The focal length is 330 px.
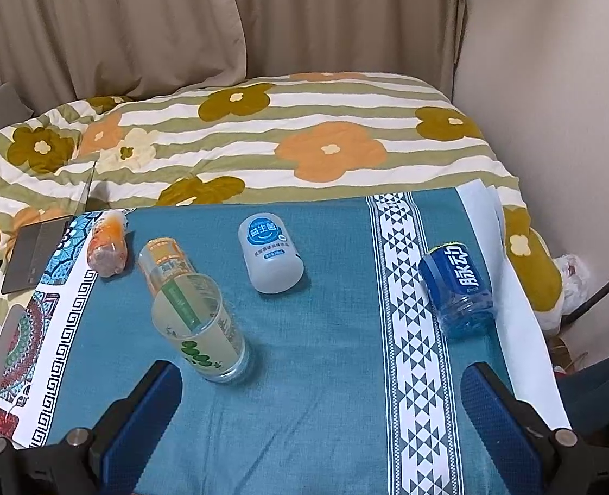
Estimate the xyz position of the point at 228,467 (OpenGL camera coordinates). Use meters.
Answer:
(-0.074, -0.203, -0.258)

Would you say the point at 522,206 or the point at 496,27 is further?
the point at 496,27

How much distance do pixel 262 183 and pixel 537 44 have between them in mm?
904

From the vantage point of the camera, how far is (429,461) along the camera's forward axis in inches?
9.72

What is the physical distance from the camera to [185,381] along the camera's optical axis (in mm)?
319

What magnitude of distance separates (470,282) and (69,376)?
48.1 centimetres

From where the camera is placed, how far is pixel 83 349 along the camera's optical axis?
0.347 meters

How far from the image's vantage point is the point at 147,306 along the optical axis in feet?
1.261

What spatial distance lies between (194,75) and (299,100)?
1.944 ft

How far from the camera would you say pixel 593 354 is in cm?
57.3

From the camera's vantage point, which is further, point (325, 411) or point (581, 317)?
point (581, 317)

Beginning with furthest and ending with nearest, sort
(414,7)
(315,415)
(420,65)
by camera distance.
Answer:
(420,65)
(414,7)
(315,415)

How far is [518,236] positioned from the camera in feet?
1.769

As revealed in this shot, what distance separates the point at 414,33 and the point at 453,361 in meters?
1.428

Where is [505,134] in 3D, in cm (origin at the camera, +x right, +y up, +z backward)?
(68.3, 40.3, -95.4)

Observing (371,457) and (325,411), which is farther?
(325,411)

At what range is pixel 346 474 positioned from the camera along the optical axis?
0.816 feet

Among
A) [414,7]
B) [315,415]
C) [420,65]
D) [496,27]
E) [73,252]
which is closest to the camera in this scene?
[315,415]

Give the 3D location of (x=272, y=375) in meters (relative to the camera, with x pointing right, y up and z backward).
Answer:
(-0.033, -0.128, -0.320)

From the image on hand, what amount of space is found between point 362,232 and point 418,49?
4.174ft

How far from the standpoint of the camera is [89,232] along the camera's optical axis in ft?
1.589

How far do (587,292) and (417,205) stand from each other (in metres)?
0.568

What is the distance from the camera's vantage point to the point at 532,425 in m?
0.064
